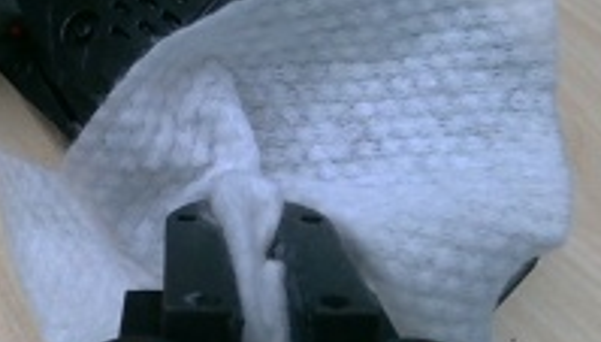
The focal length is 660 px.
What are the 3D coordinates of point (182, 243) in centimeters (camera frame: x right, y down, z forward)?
(-1.6, 1.0, 8.9)

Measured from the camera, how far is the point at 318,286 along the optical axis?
82mm

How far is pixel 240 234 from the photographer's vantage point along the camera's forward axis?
98mm

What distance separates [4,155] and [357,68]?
8.6 centimetres

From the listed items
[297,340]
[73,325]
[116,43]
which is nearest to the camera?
[297,340]

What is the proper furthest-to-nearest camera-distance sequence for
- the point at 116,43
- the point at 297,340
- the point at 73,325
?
the point at 116,43, the point at 73,325, the point at 297,340

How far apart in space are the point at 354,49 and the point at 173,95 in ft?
0.106

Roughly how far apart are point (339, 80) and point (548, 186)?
38mm

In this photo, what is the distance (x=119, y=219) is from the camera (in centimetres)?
12.1

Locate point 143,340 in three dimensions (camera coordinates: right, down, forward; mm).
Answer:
(-17, 19, 70)

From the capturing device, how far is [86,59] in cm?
14.5

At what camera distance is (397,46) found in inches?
4.65

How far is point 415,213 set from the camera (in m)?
0.113

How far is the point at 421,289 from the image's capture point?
0.113 metres

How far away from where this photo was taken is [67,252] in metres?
0.116

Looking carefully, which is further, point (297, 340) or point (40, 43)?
point (40, 43)

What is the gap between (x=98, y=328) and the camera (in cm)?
10.5

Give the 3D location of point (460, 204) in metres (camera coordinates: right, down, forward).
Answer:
(0.026, 0.006, 0.114)

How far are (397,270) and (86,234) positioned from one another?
5.7 cm

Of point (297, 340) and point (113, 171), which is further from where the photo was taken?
point (113, 171)

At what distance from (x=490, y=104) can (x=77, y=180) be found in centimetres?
7.5

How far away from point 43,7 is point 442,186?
0.099 metres
